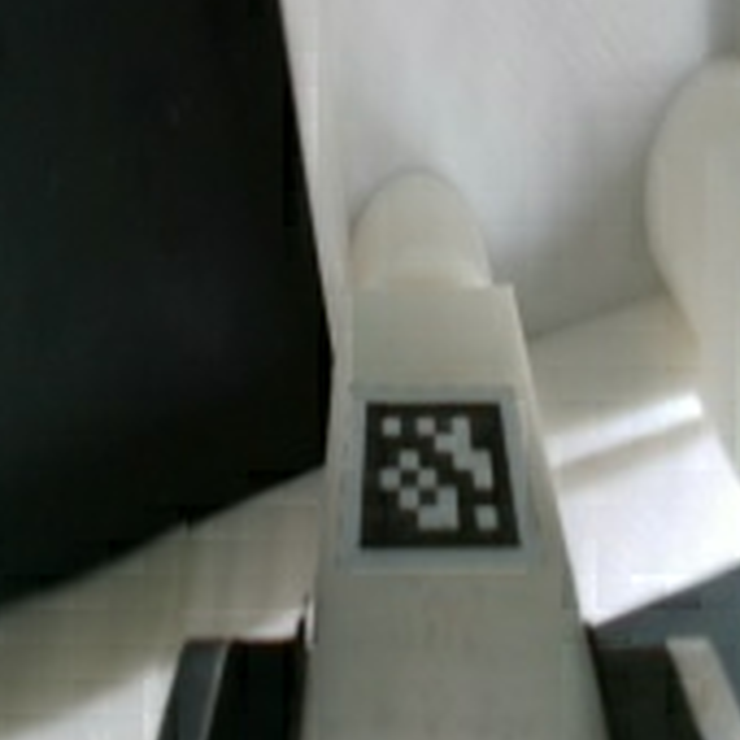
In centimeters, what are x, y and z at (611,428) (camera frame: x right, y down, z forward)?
(4.9, 0.7, 13.9)

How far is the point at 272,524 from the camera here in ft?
0.537

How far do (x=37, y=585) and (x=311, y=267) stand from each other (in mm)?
84

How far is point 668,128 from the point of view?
145 mm

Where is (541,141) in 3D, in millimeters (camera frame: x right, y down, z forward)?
(38, -28, 149)

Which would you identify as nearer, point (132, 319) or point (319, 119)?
point (319, 119)

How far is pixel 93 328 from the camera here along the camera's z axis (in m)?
0.159

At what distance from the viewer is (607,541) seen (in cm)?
14.4

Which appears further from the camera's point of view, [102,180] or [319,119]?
[102,180]

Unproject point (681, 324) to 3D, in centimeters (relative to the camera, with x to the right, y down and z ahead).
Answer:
(6.8, -0.6, 14.9)

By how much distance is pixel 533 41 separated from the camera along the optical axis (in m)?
0.143

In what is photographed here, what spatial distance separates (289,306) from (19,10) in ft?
0.211

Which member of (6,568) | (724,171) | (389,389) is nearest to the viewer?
(389,389)

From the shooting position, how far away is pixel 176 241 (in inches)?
6.06

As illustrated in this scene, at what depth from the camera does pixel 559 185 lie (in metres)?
0.152

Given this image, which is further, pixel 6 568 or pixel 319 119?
pixel 6 568

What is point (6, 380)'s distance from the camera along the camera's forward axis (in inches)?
6.37

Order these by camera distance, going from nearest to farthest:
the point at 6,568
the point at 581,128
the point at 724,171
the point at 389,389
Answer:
1. the point at 389,389
2. the point at 724,171
3. the point at 581,128
4. the point at 6,568

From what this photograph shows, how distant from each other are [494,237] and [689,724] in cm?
9.4

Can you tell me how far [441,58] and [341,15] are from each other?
0.071 feet

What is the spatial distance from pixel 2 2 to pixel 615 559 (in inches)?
5.58

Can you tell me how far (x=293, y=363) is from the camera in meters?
0.162

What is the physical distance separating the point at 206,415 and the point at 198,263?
22mm
